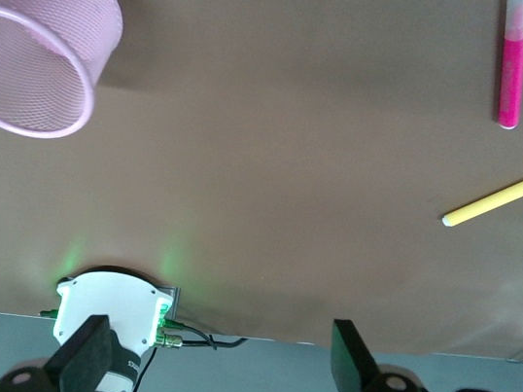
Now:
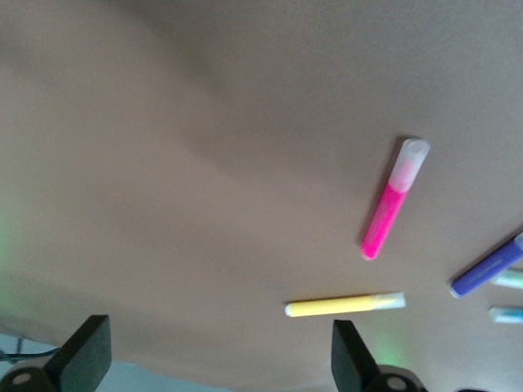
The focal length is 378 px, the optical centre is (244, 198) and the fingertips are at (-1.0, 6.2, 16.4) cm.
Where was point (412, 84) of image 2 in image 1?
out of view
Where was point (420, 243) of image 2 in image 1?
out of view
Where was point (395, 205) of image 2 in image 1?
[518, 58]
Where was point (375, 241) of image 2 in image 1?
[511, 106]
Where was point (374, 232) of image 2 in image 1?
[507, 97]
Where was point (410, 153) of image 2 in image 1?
out of view
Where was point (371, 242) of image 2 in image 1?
[507, 109]
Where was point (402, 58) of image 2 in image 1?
out of view
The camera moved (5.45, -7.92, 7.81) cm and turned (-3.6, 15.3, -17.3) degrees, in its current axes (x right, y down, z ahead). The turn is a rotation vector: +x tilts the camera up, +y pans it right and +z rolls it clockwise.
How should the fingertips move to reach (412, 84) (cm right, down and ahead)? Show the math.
In image 1: out of view, so can't triangulate
Estimated depth: about 19.8 cm
Right of the camera = (x - centre x) * depth / focal length = (412 - 244) * 19.8 / 378 = 8.8 cm
Down from the camera = (y - centre y) * depth / focal length = (84 - 198) * 19.8 / 378 = -6.0 cm
From the fingertips = (right, down, depth) - fingertips = (8.8, -6.0, 19.8) - (-1.0, 6.2, 16.4) = (9.8, -12.2, 3.4) cm
Between the fingers? no
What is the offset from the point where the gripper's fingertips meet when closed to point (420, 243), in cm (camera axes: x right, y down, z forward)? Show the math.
In image 1: out of view, so can't triangulate
Estimated depth: about 32.1 cm
Right of the camera = (x - centre x) * depth / focal length = (420 - 244) * 32.1 / 378 = 14.9 cm
Down from the camera = (y - centre y) * depth / focal length = (243 - 198) * 32.1 / 378 = 3.8 cm
From the fingertips = (right, down, depth) - fingertips = (14.9, 3.8, 32.1) - (-1.0, 6.2, 16.4) = (15.9, -2.4, 15.7) cm
Between the fingers? no
